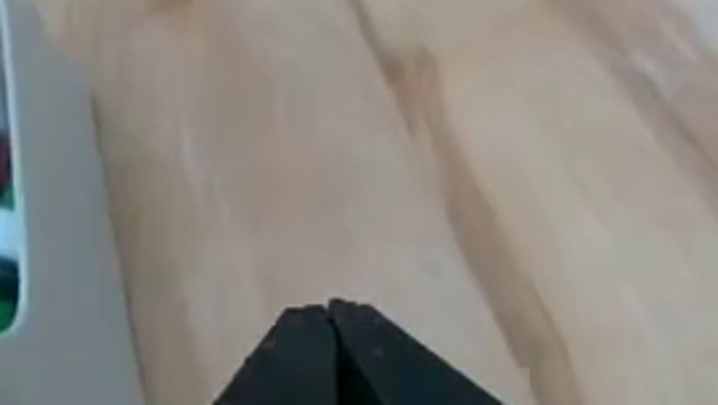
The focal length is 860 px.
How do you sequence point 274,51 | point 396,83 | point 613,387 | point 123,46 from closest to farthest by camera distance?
point 613,387 → point 396,83 → point 274,51 → point 123,46

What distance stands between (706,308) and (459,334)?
4.6cm

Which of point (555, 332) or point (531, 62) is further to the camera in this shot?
point (531, 62)

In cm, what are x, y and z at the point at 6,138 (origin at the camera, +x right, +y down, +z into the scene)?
(-10.6, -1.9, 24.6)

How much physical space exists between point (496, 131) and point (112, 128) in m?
0.117

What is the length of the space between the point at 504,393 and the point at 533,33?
0.098 metres

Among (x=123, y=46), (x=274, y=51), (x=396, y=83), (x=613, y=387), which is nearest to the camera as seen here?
(x=613, y=387)

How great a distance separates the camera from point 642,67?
208 millimetres

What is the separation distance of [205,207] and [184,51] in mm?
67

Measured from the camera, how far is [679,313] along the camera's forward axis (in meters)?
0.172

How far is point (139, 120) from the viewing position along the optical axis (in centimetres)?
25.4

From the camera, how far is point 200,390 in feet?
0.629

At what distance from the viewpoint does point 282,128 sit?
0.233m

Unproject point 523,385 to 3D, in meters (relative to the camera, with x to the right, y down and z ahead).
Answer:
(0.031, 0.035, 0.172)

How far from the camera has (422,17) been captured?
24.2cm

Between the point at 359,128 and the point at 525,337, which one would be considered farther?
the point at 359,128

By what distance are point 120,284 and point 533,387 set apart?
103 mm

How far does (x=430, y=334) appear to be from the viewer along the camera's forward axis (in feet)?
0.603

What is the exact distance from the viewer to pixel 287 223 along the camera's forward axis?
213 millimetres

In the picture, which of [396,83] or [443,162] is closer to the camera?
[443,162]

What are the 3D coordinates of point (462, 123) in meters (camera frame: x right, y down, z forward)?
(0.024, -0.020, 0.215)

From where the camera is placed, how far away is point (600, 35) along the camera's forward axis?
0.219 m

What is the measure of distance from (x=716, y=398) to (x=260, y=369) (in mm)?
106
